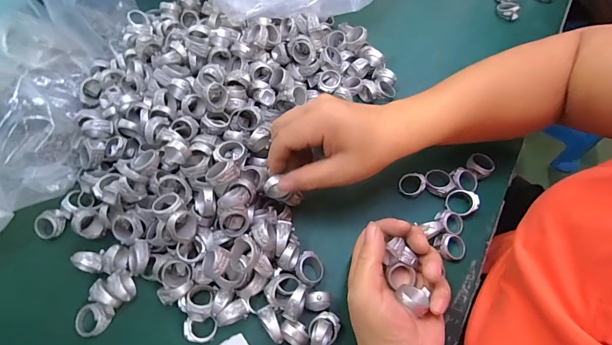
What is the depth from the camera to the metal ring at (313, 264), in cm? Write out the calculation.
Opposite edges: (309, 250), (309, 285)
Physical span across the line of sight: about 3.1 cm
Apparent span = 285 - 250 = 35 px
Focal length: about 350 px
Depth = focal length * physical span / apparent span = 350 * 3.1 / 35 = 31.0 cm
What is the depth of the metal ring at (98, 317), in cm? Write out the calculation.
Opposite edges: (75, 319), (112, 319)
Physical span across the line of sight: about 3.1 cm
Apparent span = 112 - 75 = 37 px
Depth = focal length * physical span / apparent span = 350 * 3.1 / 37 = 29.3 cm
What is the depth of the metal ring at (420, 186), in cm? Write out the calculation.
Opposite edges: (397, 185), (426, 185)
Physical span across the line of sight: about 2.9 cm
Apparent span = 426 - 397 = 29 px
Depth = focal length * physical span / apparent span = 350 * 2.9 / 29 = 35.0 cm
